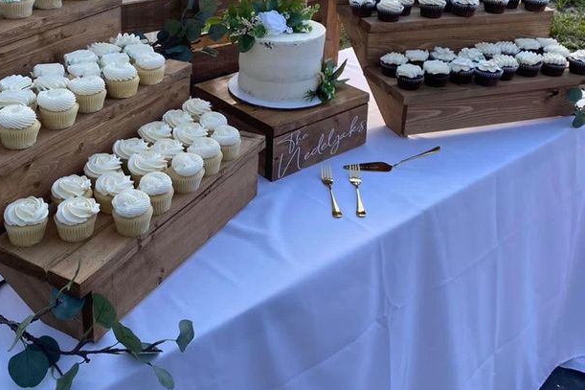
So how far away from us is the white wedding cake in this picture? A rough figure will do. -> From where the picture was taken, the white wedding cake is about 1.8 m away.
Please, the length of the wooden cake box? A rough figure will do. -> A ruler laid along the wooden cake box would read about 0.4 m.
is the white wedding cake over 0.36 m wide -> Nope
How far from the camera would you say the wooden cake box is? A rough figure will do. -> The camera is separated from the wooden cake box by 1.8 m.
